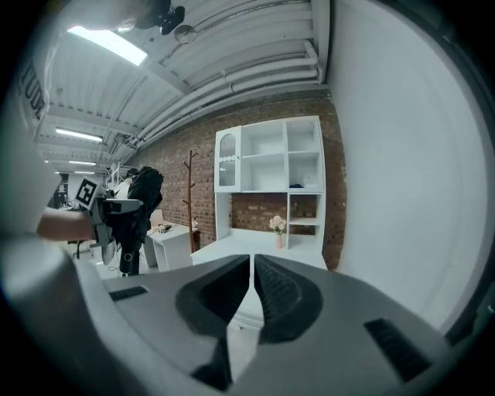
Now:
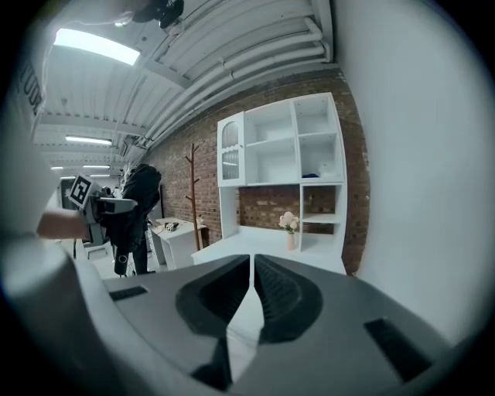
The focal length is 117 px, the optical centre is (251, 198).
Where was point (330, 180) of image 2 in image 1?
[312, 190]
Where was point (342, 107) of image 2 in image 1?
[327, 126]
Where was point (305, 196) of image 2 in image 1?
[292, 202]
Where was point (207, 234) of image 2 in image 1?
[198, 237]
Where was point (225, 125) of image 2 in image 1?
[223, 136]
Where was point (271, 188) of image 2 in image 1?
[262, 195]
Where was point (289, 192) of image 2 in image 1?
[277, 199]
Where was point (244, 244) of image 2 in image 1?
[237, 244]
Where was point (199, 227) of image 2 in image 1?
[193, 229]
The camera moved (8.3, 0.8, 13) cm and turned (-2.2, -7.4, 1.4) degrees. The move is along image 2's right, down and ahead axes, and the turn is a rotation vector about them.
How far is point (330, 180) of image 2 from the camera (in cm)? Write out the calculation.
Same point in image 1: (312, 190)
Lens distortion: too large to triangulate
Depth by eye ≈ 64.6 cm
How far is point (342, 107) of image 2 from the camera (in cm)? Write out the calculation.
Same point in image 1: (327, 126)
Lens distortion: too large to triangulate
Depth by eye ≈ 75.9 cm
